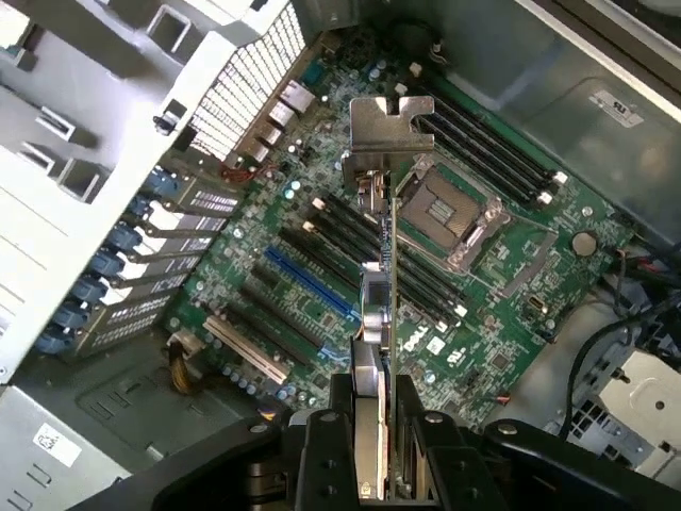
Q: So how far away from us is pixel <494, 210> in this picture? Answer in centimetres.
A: 34.7
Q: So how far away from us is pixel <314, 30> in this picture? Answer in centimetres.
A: 30.6
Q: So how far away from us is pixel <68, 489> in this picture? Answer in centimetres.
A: 23.3
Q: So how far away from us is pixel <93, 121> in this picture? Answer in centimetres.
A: 38.6
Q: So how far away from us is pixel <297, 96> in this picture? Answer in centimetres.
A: 33.0
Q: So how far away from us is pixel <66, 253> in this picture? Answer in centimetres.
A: 22.2
